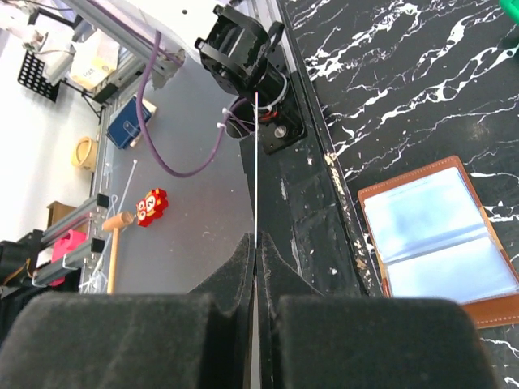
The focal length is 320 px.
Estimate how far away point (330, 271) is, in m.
0.358
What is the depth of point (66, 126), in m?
2.466
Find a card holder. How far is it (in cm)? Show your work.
Position in the image: (439, 249)
Endpoints: (382, 277), (495, 235)
Span in the image = sqrt((495 - 382)^2 + (277 - 235)^2) = 121 px
Physical span ≈ 10.4 cm
Depth = focal length * physical span / span in the image = 320 * 10.4 / 121 = 27.5 cm
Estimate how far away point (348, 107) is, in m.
0.412
